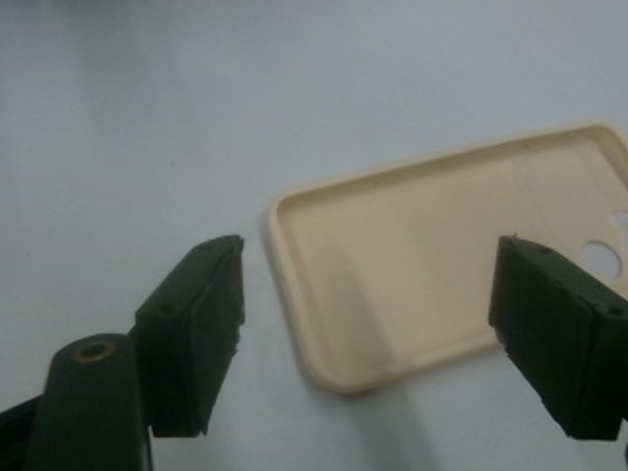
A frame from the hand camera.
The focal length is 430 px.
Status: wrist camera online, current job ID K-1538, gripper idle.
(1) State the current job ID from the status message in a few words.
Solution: K-1538
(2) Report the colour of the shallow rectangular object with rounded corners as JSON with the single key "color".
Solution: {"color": "beige"}
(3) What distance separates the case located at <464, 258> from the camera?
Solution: The distance between the lens and the case located at <464, 258> is 17.3 cm.
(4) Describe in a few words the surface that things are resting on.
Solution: plain pale grey-white surface
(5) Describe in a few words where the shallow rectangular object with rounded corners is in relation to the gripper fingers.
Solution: under the gripper fingers
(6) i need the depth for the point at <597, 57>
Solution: Along the camera's viewing axis, the point at <597, 57> is 23.0 cm out.
